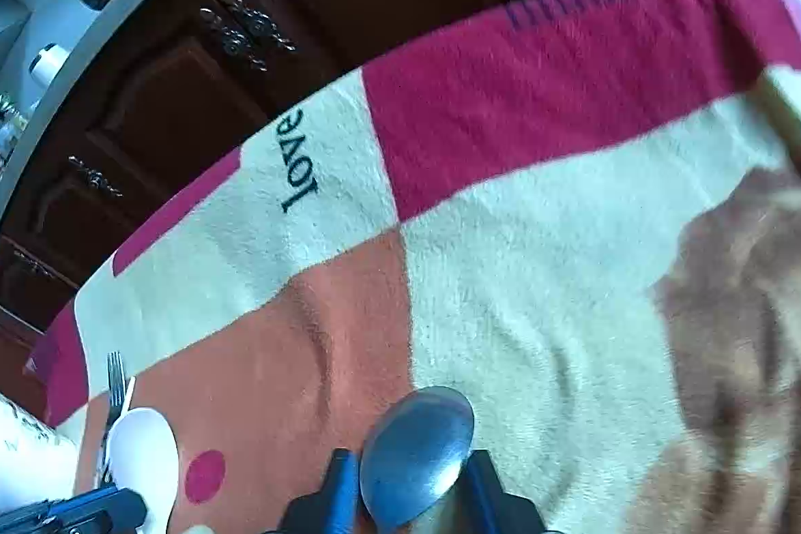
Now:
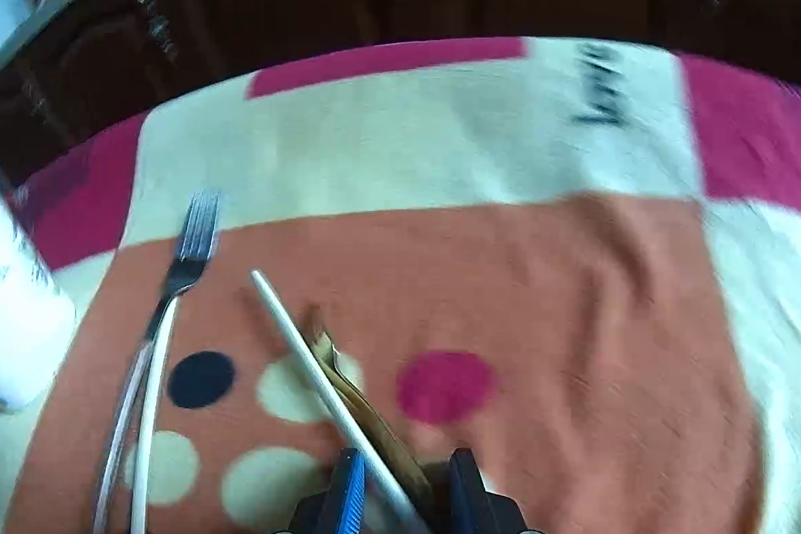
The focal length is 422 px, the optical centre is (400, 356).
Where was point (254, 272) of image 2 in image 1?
[140, 410]
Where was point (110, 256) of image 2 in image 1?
[86, 408]
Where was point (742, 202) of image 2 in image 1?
[449, 200]
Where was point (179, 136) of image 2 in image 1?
[94, 313]
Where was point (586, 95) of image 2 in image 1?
[286, 176]
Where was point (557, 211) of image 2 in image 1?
[278, 305]
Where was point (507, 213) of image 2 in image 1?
[252, 320]
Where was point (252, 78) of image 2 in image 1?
[113, 257]
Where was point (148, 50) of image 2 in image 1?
[100, 197]
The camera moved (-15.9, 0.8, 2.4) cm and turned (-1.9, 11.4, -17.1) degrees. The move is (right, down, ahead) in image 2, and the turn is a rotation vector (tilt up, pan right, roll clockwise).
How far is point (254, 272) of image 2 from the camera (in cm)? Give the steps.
Match in image 1: (140, 410)
Lens distortion: too large to triangulate
Depth by eye: about 18.5 cm
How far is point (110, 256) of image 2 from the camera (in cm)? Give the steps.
Match in image 1: (86, 408)
Lens distortion: too large to triangulate
Depth by eye: about 22.9 cm
